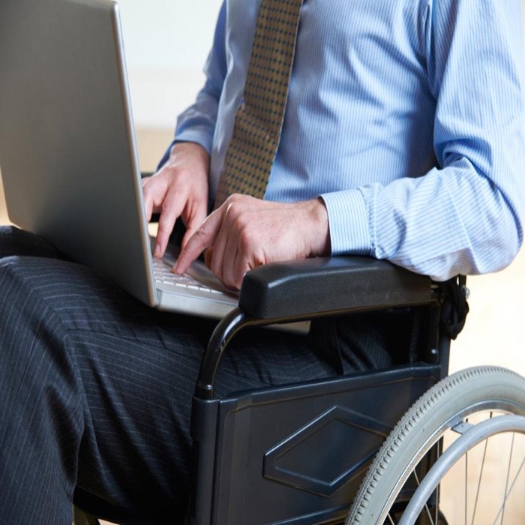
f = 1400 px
(1) Between the shirt cuff @ (x=348, y=223) and the black padded armrest @ (x=329, y=286), what's the distance?
1. 0.13 m
2. 0.21 m
Solution: 1
(2) The spot at pixel (x=95, y=142) from the spot at pixel (x=253, y=81), distance?
1. 0.47 m
2. 0.83 m
Solution: 1
(3) does the spot at pixel (x=253, y=81) sit further than 3 m away from the lens
1. Yes
2. No
Solution: 2
